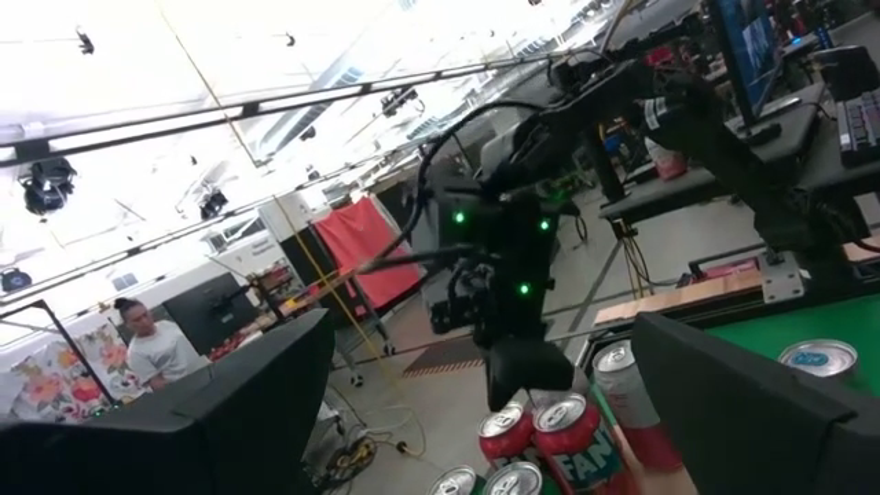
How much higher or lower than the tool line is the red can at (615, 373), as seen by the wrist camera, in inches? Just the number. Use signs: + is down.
8
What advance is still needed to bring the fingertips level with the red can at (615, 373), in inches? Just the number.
11
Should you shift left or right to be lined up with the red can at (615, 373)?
right
